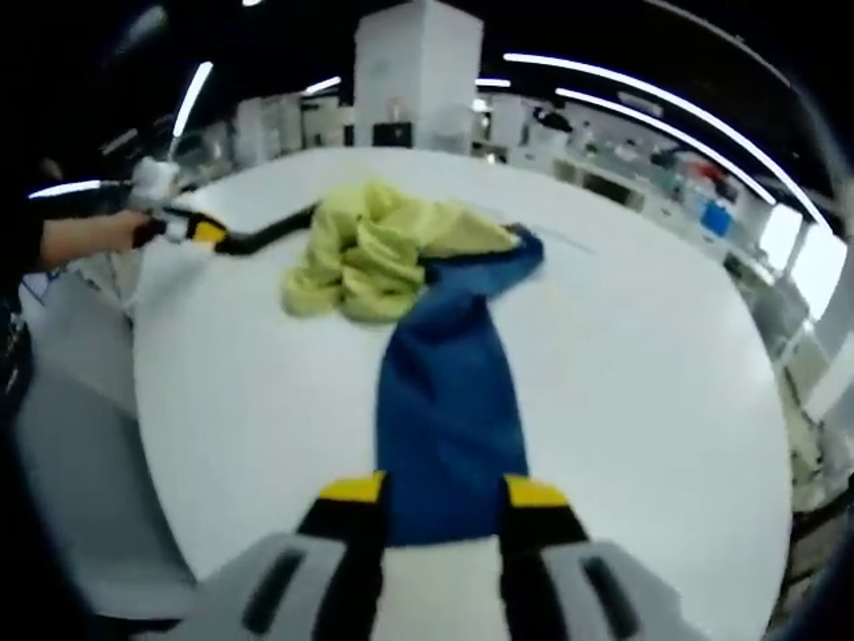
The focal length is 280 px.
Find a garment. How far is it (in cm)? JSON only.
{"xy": [449, 426], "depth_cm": 16.7}
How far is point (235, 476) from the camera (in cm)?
13.2
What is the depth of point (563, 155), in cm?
185.7
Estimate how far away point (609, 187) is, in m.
2.316
